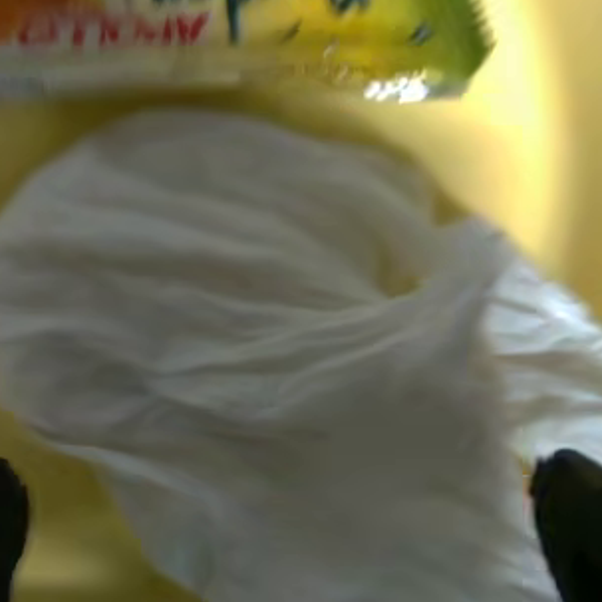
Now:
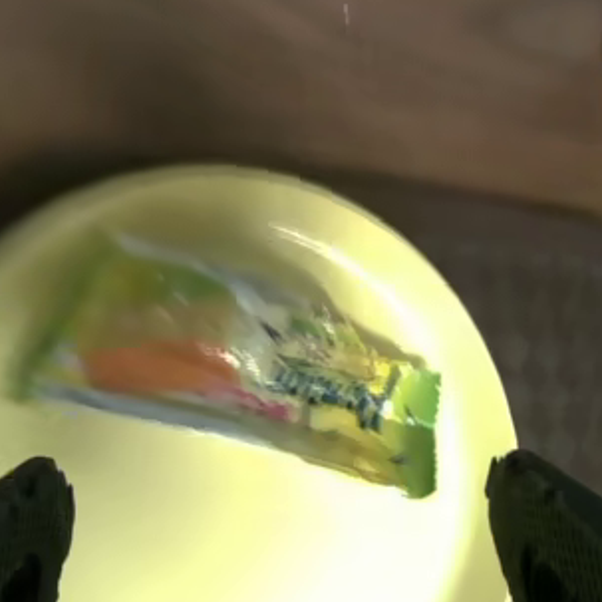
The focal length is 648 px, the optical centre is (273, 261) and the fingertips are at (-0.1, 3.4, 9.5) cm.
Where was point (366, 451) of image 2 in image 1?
[354, 41]
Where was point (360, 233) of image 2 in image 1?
out of view
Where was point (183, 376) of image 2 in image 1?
out of view
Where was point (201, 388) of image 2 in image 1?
[19, 30]
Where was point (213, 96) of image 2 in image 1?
out of view
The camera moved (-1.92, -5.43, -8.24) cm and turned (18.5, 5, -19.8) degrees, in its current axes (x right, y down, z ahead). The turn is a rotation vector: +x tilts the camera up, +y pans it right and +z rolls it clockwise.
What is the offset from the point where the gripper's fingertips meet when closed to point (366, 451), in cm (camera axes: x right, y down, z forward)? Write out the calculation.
Same point in image 1: (354, 41)
Lens distortion: small
Corrected for the turn = (354, 41) rotated by (-18.5, -5, 19.8) degrees = (326, 284)
Parallax in y = 284 - 451 = -167 px
Pixels from centre = 284 - 261 = 23 px
Depth = (focal length * move down - pixels from centre * move ahead) / parallax = (648 * (-5.43) - 23 * (-8.24)) / (-167) = (-3518.64 - (-189.52)) / (-167) = -3329.12 / (-167) = 19.9 cm
Right of the camera = (x - centre x) * depth / focal length = (366 - 273) * 19.9 / 648 = 2.9 cm
Down from the camera = (y - centre y) * depth / focal length = (451 - 261) * 19.9 / 648 = 5.8 cm
From the fingertips = (right, down, depth) - fingertips = (2.9, 5.8, 19.9) - (-0.1, 3.4, 9.5) = (3.0, 2.4, 10.4) cm
Between the fingers? no
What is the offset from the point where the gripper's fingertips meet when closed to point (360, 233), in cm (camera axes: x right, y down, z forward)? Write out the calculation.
Same point in image 1: out of view, so can't triangulate
Estimated depth ≈ 21.6 cm
Right of the camera = (x - centre x) * depth / focal length = (360 - 273) * 21.6 / 648 = 2.9 cm
Down from the camera = (y - centre y) * depth / focal length = (233 - 261) * 21.6 / 648 = -0.9 cm
From the fingertips = (right, down, depth) - fingertips = (2.9, -0.9, 21.6) - (-0.1, 3.4, 9.5) = (3.0, -4.3, 12.1) cm
Between the fingers? no
